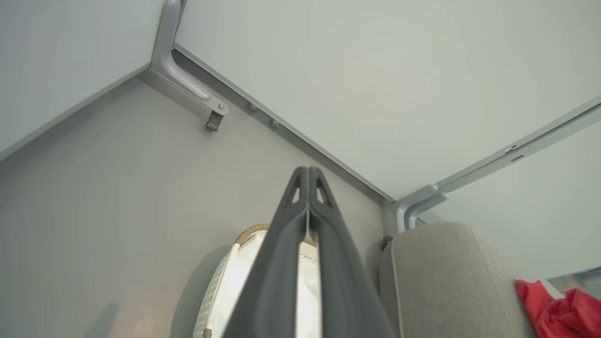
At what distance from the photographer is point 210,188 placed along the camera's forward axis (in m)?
0.544

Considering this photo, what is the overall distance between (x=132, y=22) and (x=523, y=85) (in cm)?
86.5

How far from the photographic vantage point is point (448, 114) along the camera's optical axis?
63.2 cm

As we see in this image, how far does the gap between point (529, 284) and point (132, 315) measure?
745 mm

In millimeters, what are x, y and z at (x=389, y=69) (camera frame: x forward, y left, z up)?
(576, -222, 233)

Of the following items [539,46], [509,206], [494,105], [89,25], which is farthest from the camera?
[509,206]

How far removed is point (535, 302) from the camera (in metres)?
0.413

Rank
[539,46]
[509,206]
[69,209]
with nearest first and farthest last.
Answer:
[69,209] < [539,46] < [509,206]

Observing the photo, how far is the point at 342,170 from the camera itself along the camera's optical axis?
3.030 ft

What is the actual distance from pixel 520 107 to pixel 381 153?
14.92 inches

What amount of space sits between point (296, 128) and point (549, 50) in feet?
2.129

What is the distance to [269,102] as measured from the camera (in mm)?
696

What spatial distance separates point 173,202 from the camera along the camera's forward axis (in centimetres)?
47.9

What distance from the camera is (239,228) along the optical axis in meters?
0.535

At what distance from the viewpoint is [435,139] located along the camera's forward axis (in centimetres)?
69.0

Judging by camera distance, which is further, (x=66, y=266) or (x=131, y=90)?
(x=131, y=90)

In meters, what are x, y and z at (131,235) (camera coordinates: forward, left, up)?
(0.405, 0.308, -0.135)

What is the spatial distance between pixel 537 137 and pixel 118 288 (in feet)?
3.493

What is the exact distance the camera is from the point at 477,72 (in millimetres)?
546

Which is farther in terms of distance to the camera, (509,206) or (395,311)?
(509,206)

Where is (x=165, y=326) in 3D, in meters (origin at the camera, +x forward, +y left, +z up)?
(0.366, 0.226, -0.274)

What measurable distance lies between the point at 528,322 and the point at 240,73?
0.862 metres

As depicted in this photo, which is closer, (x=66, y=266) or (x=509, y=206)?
(x=66, y=266)
